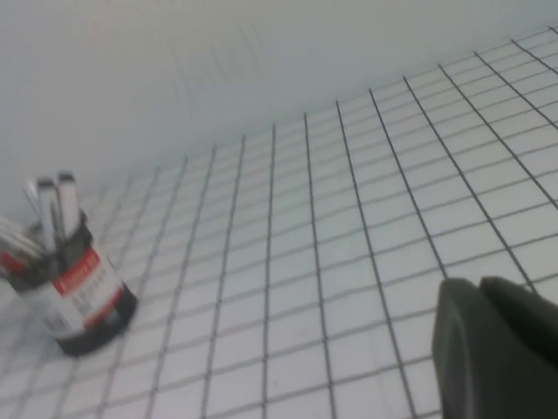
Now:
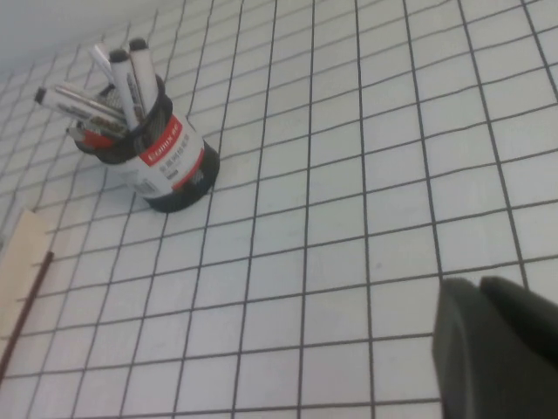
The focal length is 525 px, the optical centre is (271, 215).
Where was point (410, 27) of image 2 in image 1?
[313, 191]
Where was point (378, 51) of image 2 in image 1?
[286, 209]
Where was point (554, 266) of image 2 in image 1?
[427, 368]
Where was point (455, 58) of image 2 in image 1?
[347, 210]
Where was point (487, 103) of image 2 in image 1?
[371, 241]
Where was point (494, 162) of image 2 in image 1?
[376, 284]
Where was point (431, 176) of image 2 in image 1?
[324, 300]
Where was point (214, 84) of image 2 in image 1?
[144, 241]
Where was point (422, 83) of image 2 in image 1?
[319, 229]
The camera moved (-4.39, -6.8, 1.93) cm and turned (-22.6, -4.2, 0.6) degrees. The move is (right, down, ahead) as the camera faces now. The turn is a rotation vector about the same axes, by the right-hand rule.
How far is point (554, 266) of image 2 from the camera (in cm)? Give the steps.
Match in image 1: (427, 368)
Lens distortion: small
Corrected for the turn = (427, 368) rotated by (22.6, 4.2, -0.6) degrees = (465, 156)
Disparity in y = 156 - 266 = -110 px
Pixels from centre = 156 - 215 = -59 px
Depth = (focal length * move down - pixels from centre * move ahead) / disparity = (525 * (-6.8) - (-59) * 1.93) / (-110) = (-3570 - (-113.87)) / (-110) = -3456.13 / (-110) = 31.4 cm
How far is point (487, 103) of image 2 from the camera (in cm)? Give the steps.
Match in image 1: (371, 241)
Lens distortion: small
Corrected for the turn = (371, 241) rotated by (22.6, 4.2, -0.6) degrees = (419, 23)
Disparity in y = 23 - 103 = -80 px
Pixels from centre = 23 - 215 = -192 px
Depth = (focal length * move down - pixels from centre * move ahead) / disparity = (525 * (-6.8) - (-192) * 1.93) / (-80) = (-3570 - (-370.56)) / (-80) = -3199.44 / (-80) = 40.0 cm
